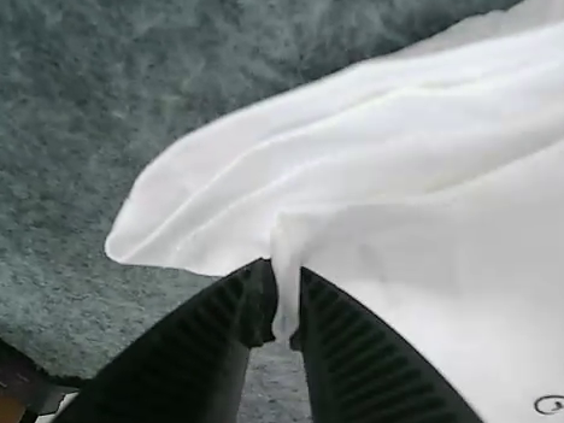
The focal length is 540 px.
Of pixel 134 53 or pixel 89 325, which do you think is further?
pixel 89 325

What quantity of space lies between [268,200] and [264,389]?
0.118m

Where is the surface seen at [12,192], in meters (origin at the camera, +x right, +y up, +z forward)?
(-0.078, 0.006, 0.164)

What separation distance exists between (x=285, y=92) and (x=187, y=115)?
26 mm

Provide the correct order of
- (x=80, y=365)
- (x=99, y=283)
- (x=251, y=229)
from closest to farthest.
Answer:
(x=251, y=229) < (x=99, y=283) < (x=80, y=365)

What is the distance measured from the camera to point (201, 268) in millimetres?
154

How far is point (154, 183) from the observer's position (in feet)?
0.455

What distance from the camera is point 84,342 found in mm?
223

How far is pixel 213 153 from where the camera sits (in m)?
0.129

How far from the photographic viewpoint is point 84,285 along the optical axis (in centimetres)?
19.3

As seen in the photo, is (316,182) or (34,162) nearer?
(316,182)

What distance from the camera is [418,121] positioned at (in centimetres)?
11.2

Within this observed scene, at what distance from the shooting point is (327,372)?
9.9 cm

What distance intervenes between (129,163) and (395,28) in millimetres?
78

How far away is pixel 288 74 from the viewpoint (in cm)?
11.8

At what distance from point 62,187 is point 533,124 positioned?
125 millimetres

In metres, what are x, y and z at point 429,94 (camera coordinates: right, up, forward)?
(0.030, 0.024, 0.107)

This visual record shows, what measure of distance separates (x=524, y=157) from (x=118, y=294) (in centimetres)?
14.1

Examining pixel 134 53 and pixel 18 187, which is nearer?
pixel 134 53

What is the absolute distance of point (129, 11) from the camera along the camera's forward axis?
11.5cm

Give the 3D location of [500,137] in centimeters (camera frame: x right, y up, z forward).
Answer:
(4.6, 1.6, 11.2)

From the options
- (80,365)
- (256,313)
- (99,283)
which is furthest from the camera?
(80,365)
